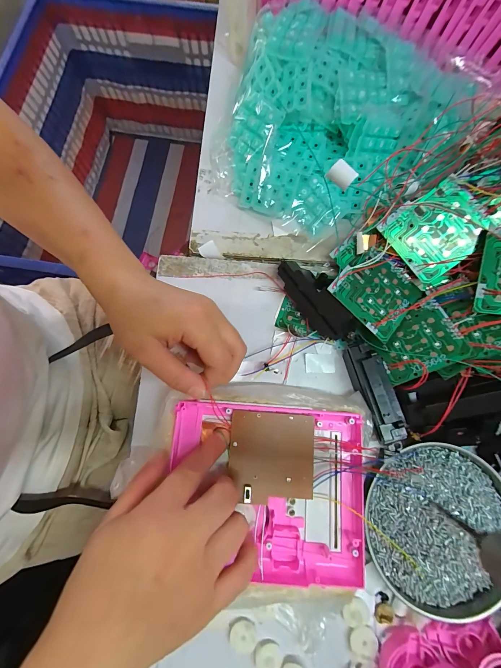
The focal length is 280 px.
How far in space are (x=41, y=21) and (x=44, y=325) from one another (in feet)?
3.679

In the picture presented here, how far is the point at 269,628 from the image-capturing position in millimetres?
251

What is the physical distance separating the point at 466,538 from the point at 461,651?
0.092 meters

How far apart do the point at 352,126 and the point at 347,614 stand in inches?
19.05

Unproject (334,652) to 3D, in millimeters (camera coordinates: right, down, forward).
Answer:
(72, 274, 245)

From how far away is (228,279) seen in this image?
12.80 inches

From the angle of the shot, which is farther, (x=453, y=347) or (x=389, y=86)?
(x=389, y=86)

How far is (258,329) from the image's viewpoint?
1.006ft

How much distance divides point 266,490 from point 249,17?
0.527 m

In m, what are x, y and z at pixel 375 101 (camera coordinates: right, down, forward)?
(0.134, -0.251, 0.307)

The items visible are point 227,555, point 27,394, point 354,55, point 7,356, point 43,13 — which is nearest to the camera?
point 227,555

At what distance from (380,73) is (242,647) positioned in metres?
0.569

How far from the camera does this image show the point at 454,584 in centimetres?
24.2

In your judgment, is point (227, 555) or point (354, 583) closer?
point (227, 555)

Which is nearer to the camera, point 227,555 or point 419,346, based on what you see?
point 227,555

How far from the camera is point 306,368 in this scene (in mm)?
300

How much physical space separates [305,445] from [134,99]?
1305mm

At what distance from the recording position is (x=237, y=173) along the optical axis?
1.066 ft

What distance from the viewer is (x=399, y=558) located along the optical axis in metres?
0.253

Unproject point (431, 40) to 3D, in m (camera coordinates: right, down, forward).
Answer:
(0.205, -0.331, 0.321)

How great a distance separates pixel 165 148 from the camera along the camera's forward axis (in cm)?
118.7

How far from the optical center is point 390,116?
0.982 ft

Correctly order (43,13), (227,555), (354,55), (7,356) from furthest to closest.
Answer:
(43,13), (354,55), (7,356), (227,555)
